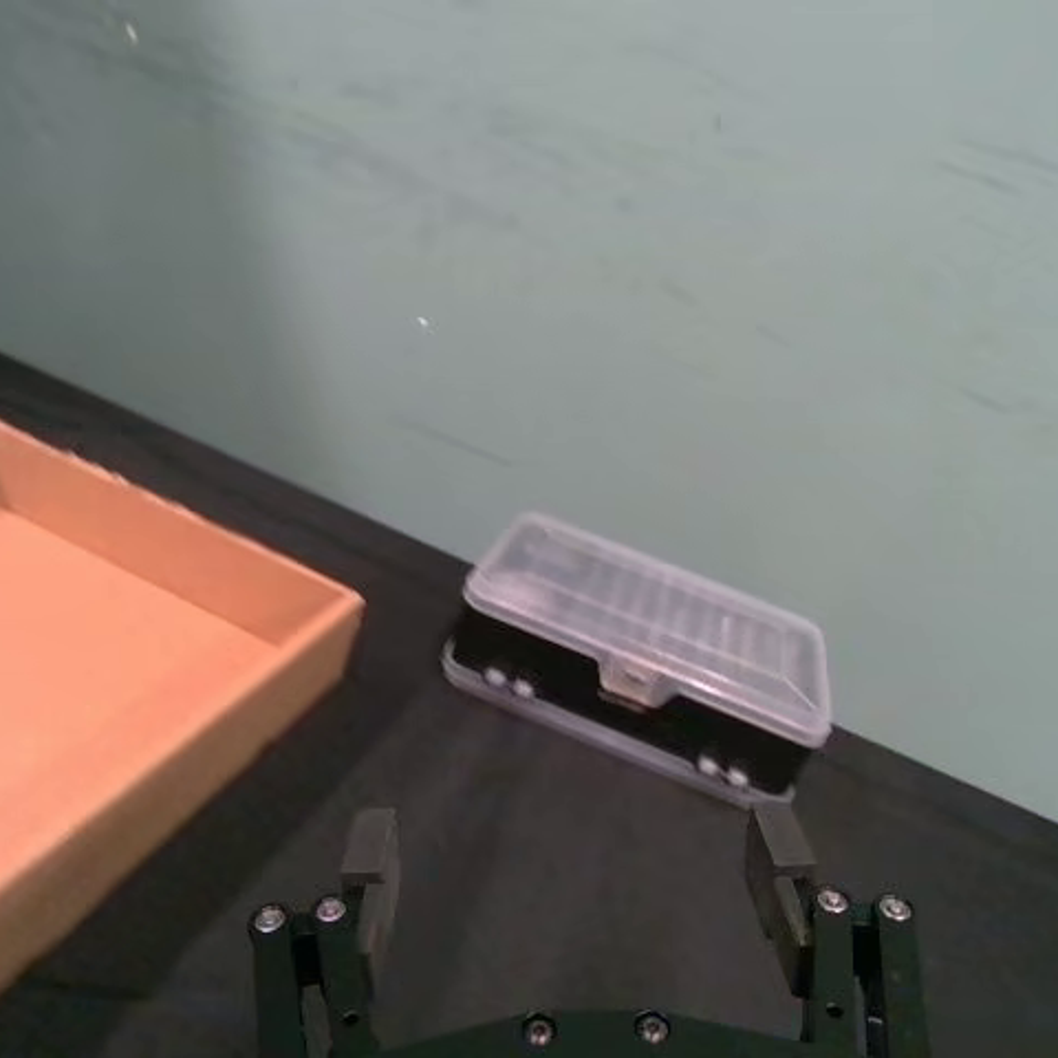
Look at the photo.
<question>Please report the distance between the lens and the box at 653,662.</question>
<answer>348 mm</answer>
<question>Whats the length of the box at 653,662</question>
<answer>154 mm</answer>
